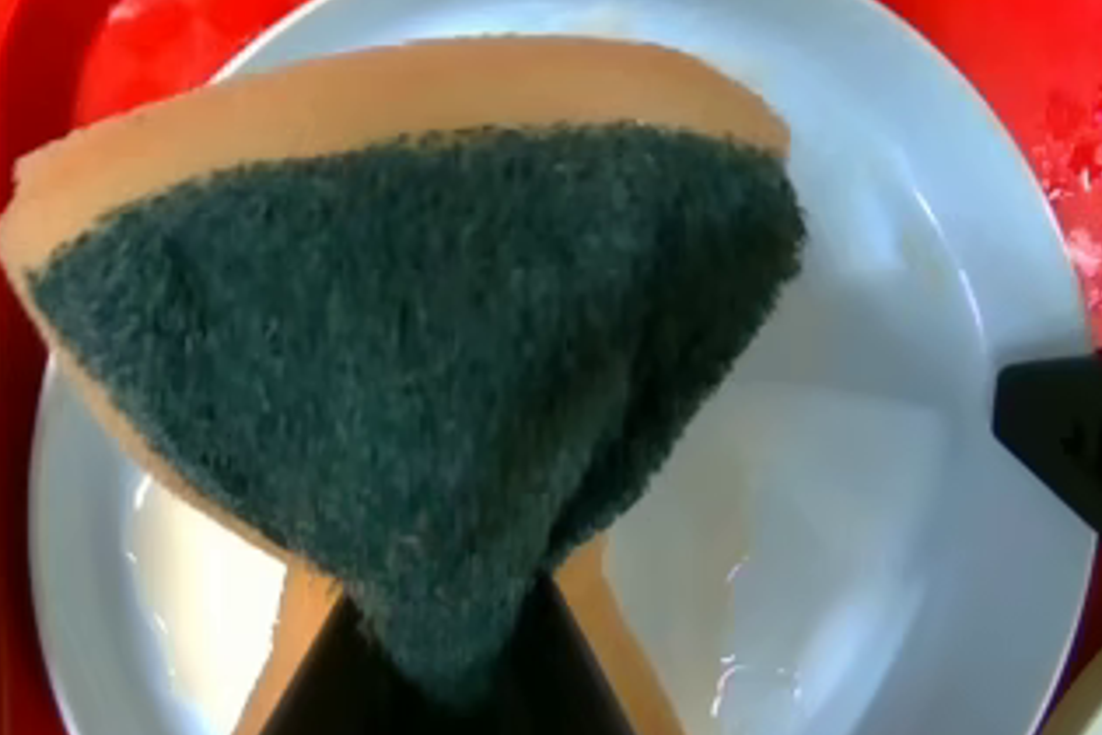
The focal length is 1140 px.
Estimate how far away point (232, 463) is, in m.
0.08
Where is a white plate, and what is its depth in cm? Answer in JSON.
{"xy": [848, 554], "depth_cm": 21.5}
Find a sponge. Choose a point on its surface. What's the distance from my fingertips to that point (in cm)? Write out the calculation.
Where the fingertips would meet: pixel (444, 633), depth ≈ 9.5 cm
Sponge: pixel (404, 267), depth ≈ 7.3 cm
Forward = object depth - fingertip depth = 7.3 - 9.5 = -2.2 cm
Right of the fingertips ≈ -0.2 cm
Down from the fingertips ≈ -3.1 cm
Total distance = √(forward² + right² + down²) = √((-2.2)² + (-0.2)² + (-3.1)²) = 3.8 cm
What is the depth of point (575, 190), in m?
0.07
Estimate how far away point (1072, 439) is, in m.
0.20
